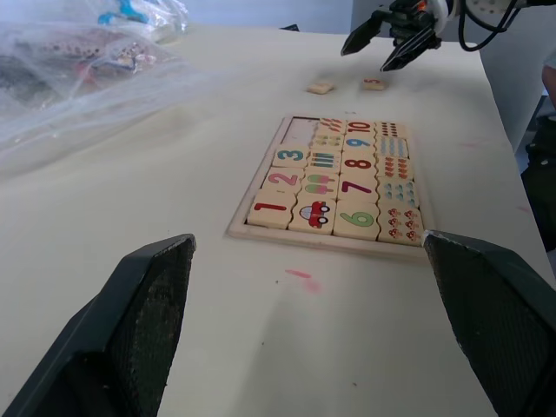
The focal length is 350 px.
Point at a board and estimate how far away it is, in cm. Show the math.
Location: (354, 165)
Edge pixels: (256, 172), (428, 195)
Size in pixels = sqrt((428 - 256)^2 + (195 - 172)^2) = 174 px
Real size ≈ 13.1 cm
Depth = focal length * real size / size in pixels = 350 * 13.1 / 174 = 26.4 cm
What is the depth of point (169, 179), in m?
0.275
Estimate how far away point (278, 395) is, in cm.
14.1
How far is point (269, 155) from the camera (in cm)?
29.8
